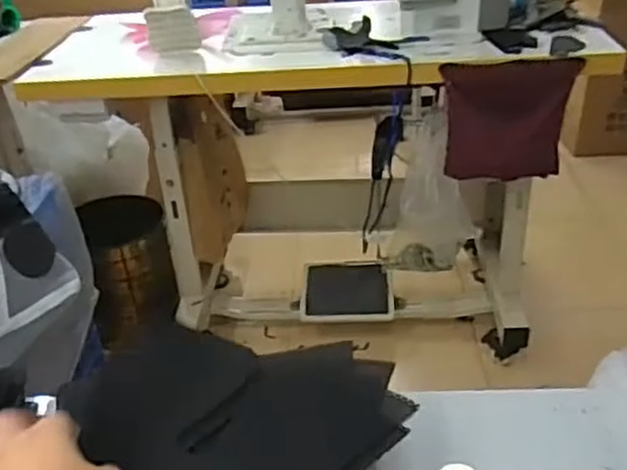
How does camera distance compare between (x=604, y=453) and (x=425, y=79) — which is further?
(x=425, y=79)

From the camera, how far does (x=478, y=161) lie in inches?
56.89

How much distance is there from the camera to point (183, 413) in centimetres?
51.1

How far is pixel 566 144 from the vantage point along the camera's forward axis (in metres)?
2.680

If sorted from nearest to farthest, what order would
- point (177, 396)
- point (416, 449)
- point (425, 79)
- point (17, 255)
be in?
1. point (177, 396)
2. point (416, 449)
3. point (17, 255)
4. point (425, 79)

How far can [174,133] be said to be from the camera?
1.675m

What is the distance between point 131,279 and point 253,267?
0.486m

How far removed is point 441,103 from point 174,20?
1.853 ft

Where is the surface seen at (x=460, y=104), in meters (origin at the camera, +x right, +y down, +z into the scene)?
(0.287, -0.253, 1.392)

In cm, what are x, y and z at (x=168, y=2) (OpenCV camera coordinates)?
(-29.4, -46.7, 144.5)

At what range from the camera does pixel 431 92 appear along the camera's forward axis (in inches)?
56.16

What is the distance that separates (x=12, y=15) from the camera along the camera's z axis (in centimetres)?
179.5

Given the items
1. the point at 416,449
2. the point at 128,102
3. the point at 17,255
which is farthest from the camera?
the point at 128,102

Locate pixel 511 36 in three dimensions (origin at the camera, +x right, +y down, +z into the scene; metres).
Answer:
(0.392, -0.392, 1.423)

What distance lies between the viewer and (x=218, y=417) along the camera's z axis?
1.655 feet

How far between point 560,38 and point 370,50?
0.366 m

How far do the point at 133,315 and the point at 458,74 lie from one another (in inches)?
39.83

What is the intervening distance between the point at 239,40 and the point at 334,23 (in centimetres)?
20.9

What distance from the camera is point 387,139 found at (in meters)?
1.549

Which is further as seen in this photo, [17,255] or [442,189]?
[442,189]

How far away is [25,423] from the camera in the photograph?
0.432 metres

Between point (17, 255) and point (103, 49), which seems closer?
point (17, 255)

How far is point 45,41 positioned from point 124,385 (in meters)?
1.367
